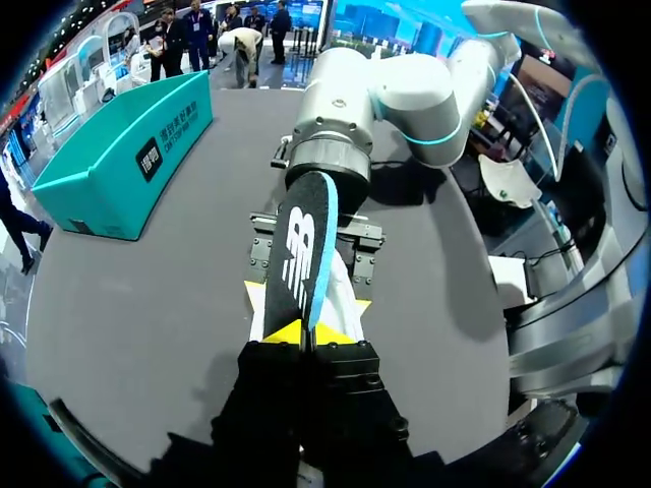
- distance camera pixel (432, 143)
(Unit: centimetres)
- 23.6cm.
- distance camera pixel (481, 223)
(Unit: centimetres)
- 155.5cm.
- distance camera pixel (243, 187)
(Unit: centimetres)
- 32.2cm.
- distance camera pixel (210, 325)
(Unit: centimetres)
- 20.8cm.
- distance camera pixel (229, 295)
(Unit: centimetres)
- 23.2cm.
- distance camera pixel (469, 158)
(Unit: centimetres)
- 225.3cm.
